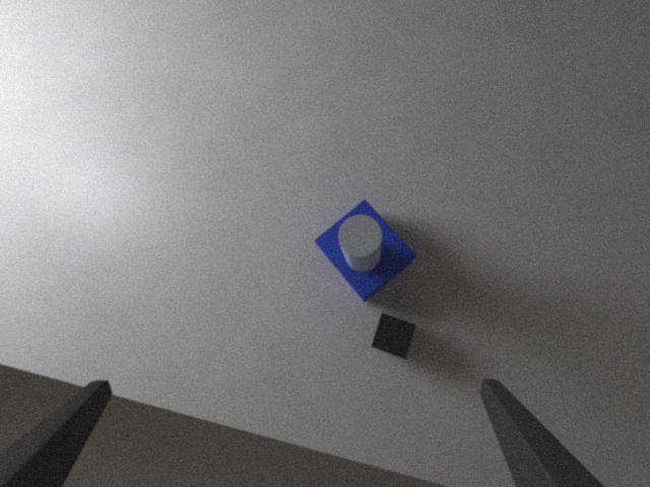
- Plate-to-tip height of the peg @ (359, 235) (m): 0.070 m
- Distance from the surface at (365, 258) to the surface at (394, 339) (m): 0.092 m
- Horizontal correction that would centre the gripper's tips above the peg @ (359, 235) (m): 0.081 m
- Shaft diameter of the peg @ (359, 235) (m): 0.030 m
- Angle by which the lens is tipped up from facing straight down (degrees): 15 deg
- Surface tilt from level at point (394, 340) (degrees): 0 deg
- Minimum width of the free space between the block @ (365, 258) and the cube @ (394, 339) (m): 0.018 m
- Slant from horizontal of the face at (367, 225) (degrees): 0 deg
